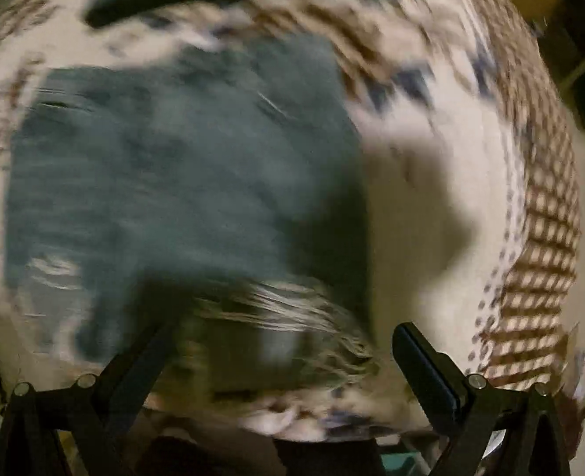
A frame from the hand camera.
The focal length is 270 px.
Can you measure pixel <334, 305> to the shorts seen at <172, 184>?
[A] 9.5 in
[B] 6.4 in
B
Calculate the distance from pixel <314, 258> to pixel <481, 358>.
[A] 16.3 in
[B] 8.8 in
B
Check: the shorts seen at <172, 184> nearer than 5 in to camera?
[A] Yes
[B] No
B
Find the distance between pixel <472, 327> and the camera.
[A] 14.2 in
[B] 5.3 in
[C] 3.2 in
[D] 8.6 in
D
